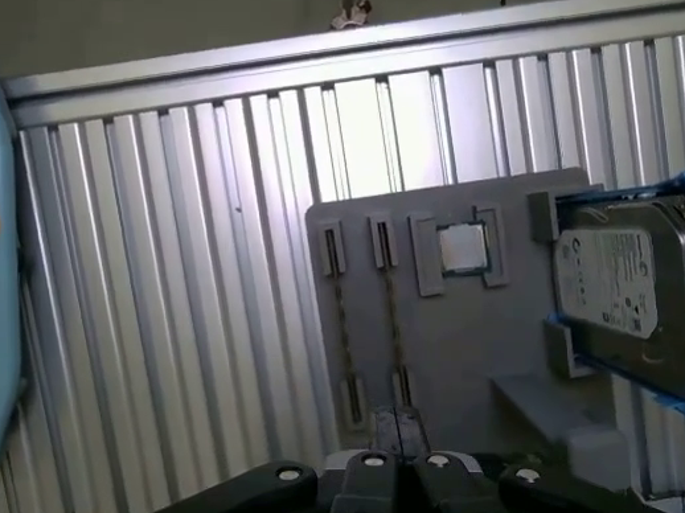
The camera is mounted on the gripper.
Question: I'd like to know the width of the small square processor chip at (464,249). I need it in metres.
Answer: 0.030m

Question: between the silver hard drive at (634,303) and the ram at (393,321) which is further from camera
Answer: the ram

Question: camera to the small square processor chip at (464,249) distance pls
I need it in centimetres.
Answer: 36.9cm

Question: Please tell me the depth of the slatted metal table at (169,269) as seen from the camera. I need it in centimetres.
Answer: 37.8cm

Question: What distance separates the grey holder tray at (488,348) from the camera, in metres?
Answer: 0.381m

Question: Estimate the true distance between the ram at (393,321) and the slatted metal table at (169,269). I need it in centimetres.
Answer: 16.6cm

